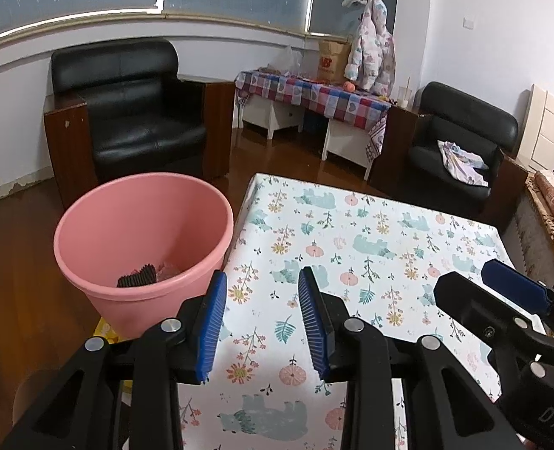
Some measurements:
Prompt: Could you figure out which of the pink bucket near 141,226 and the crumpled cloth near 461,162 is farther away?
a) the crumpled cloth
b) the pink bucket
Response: a

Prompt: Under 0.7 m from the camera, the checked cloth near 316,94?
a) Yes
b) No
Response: b

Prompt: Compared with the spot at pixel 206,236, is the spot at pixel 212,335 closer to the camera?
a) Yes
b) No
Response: a

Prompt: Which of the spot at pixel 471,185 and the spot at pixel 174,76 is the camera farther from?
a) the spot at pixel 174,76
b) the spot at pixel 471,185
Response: a

